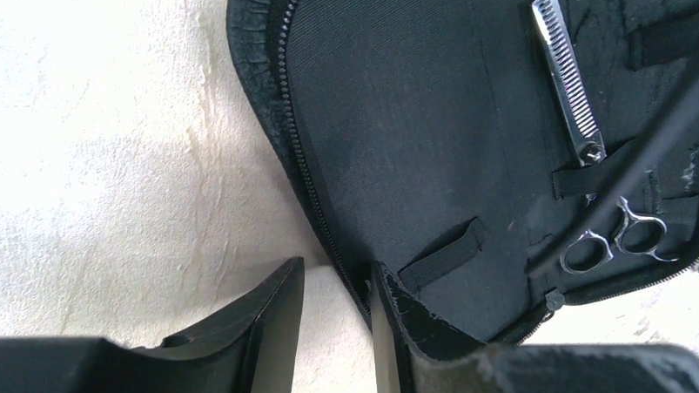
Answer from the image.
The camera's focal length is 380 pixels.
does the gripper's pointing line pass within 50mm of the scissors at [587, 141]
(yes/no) No.
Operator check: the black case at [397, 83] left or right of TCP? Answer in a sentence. Horizontally, the black case is offset from the gripper to the right.
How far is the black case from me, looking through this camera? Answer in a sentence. The black case has a depth from the camera of 132mm.
